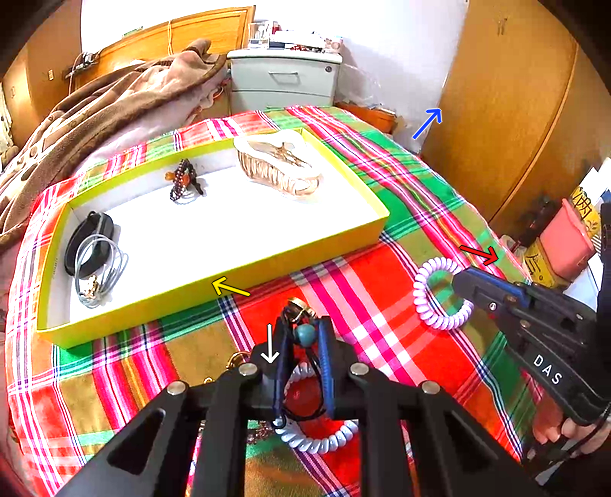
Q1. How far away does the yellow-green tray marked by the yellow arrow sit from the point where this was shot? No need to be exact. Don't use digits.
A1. twelve centimetres

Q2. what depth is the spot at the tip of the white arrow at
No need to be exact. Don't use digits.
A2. eight centimetres

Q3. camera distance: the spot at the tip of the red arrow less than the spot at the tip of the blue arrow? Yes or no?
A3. yes

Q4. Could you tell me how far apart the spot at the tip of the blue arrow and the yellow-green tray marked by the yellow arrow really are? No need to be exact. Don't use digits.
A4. one hundred forty-three centimetres

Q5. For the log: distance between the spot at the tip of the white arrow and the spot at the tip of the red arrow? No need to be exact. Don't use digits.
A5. twenty-six centimetres

